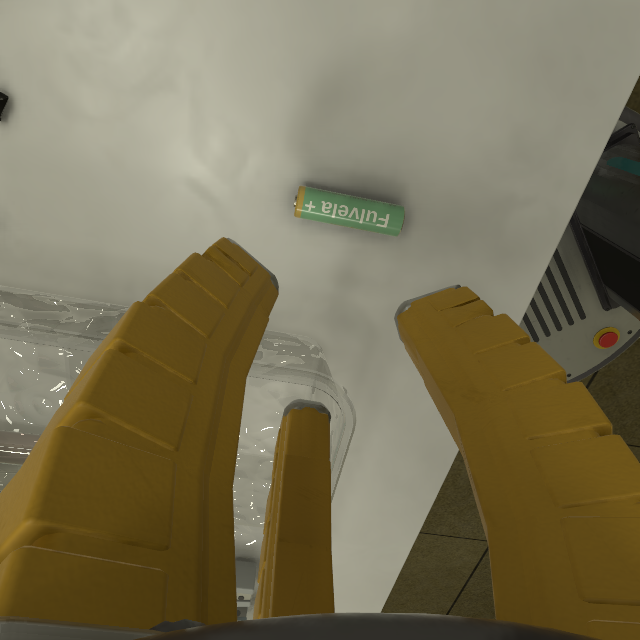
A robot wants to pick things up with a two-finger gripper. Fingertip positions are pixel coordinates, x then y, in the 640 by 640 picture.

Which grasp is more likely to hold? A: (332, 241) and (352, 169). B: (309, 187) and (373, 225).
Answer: A

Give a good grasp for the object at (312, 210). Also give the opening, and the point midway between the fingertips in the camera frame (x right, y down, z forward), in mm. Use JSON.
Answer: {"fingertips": [[339, 245], [357, 168]], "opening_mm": 37, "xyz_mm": [13, -52, 210]}

